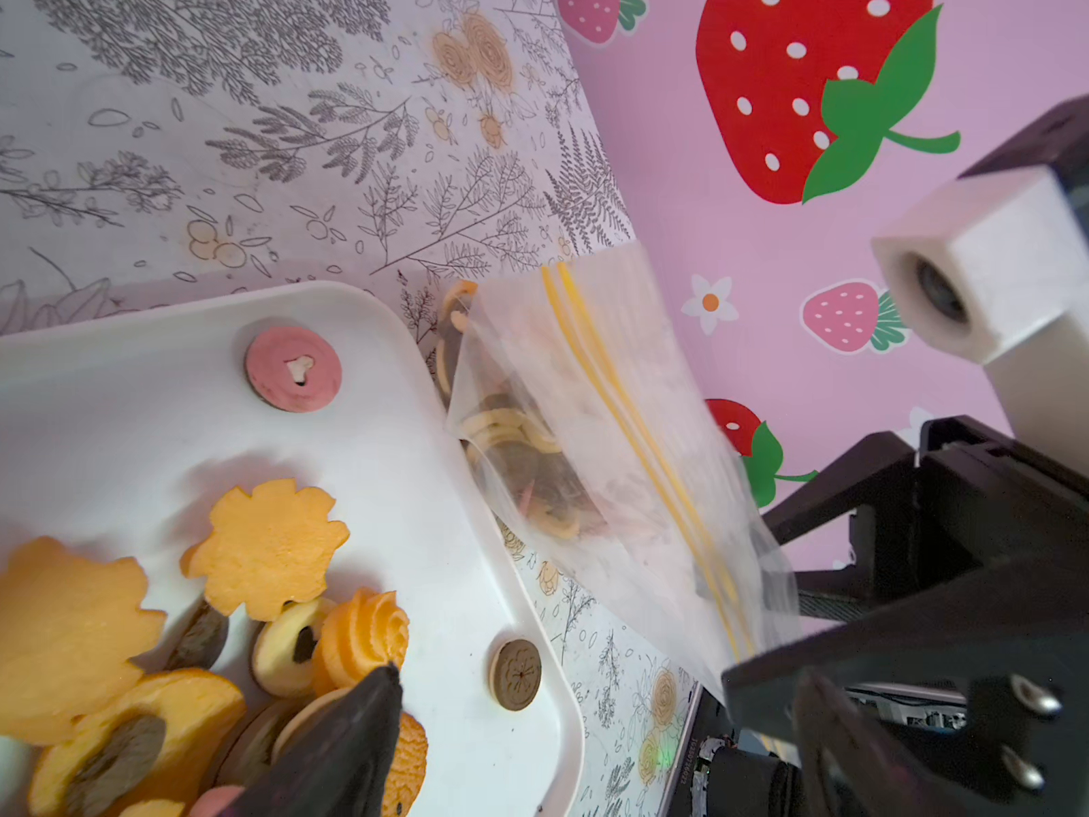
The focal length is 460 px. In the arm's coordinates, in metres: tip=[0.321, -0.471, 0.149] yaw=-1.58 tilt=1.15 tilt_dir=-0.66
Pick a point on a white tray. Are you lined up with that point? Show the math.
White tray: pixel (116, 418)
Going straight down, the gripper lands at: (347, 651)
Offset right in the image ~ -0.071 m
Offset up in the image ~ 0.062 m
Image right, in the arm's axes = (cos(yaw), sin(yaw)) = (cos(-1.58), sin(-1.58)) = (-0.009, -1.000)
Image up, in the arm's axes = (-sin(yaw), cos(yaw)) = (1.000, -0.009)
Move = offset right * image right + offset up * image up = -0.071 * (-0.009, -1.000) + 0.062 * (1.000, -0.009) = (0.063, 0.070) m
New position = tip + move = (0.321, -0.471) + (0.063, 0.070) = (0.384, -0.401) m
Distance to move = sqrt(0.063**2 + 0.070**2) = 0.094 m
Lined up (within 0.02 m)? 0.094 >= 0.02, so no
